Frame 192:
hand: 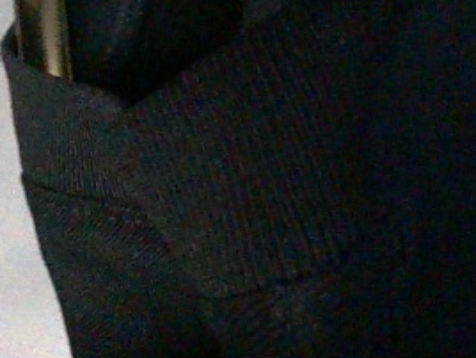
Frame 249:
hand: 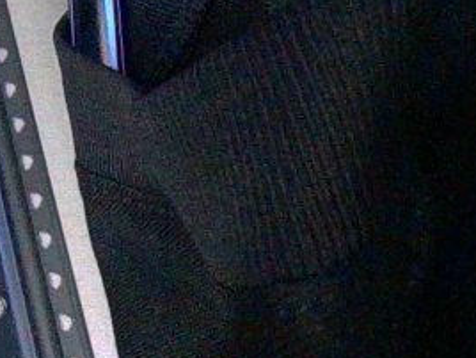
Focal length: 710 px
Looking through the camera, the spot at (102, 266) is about 11.7 cm away.
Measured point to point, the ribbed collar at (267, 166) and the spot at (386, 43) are 1.5 cm apart.
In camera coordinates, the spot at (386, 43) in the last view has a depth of 6.4 cm.
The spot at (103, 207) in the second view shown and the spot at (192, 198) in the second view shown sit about 4.9 cm from each other.
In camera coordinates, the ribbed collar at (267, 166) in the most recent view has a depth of 6.5 cm.
